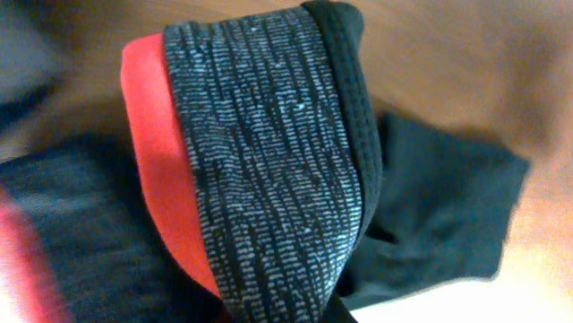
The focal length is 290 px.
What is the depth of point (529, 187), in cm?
38.4
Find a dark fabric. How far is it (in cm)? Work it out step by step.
Pixel: (432, 241)
Edges: (411, 291), (457, 138)
Size in the image = √((457 − 411)² + (291 − 138)²) = 160 px
Actual size ≈ 17.5 cm
Depth = focal length × actual size ÷ size in the image = 290 × 17.5 ÷ 160 = 31.7 cm
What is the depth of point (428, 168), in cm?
30.1
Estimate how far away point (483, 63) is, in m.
0.305
